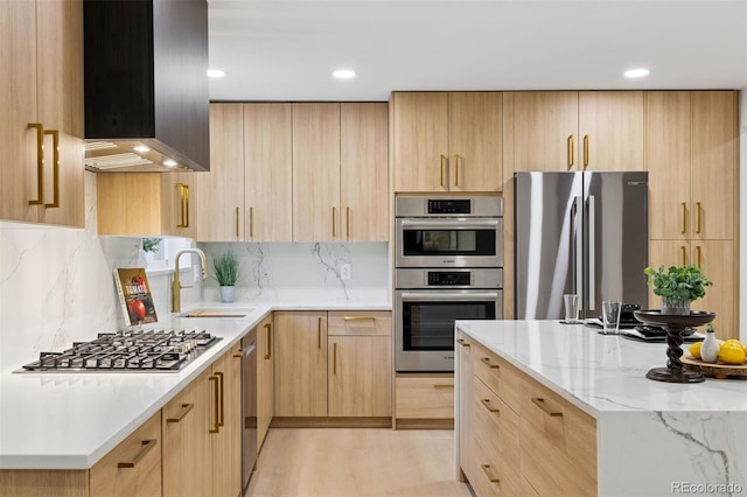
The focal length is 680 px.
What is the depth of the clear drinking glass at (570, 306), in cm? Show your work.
Edge pixels: (570, 293), (572, 323)
Physical span ≈ 14.6 cm
Apparent span = √((572 − 570)² + (323 − 293)²) = 30 px
Depth = focal length × physical span ÷ apparent span = 680 × 14.6 ÷ 30 = 330.9 cm
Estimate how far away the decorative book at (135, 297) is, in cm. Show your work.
Edge pixels: (127, 268), (142, 325)
Physical span ≈ 31.8 cm
Apparent span = √((142 − 127)² + (325 − 268)²) = 59 px
Depth = focal length × physical span ÷ apparent span = 680 × 31.8 ÷ 59 = 366.5 cm
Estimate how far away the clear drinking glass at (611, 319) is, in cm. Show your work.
Edge pixels: (612, 301), (609, 333)
Physical span ≈ 14.6 cm
Apparent span = √((612 − 609)² + (333 − 301)²) = 32 px
Depth = focal length × physical span ÷ apparent span = 680 × 14.6 ÷ 32 = 310.2 cm
